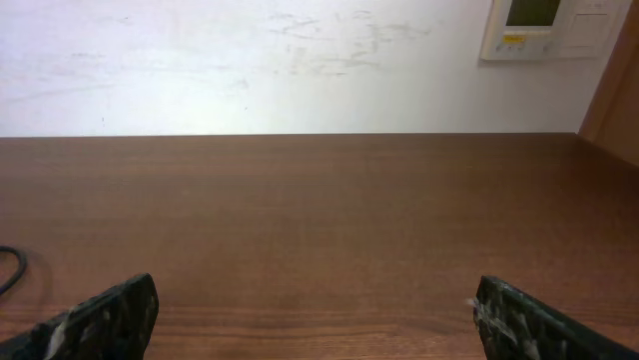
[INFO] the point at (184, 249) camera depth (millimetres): 351
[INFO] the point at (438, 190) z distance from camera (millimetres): 459
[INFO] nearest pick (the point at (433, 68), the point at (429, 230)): point at (429, 230)
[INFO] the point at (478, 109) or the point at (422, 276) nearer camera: point at (422, 276)
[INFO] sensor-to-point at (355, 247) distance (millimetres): 357
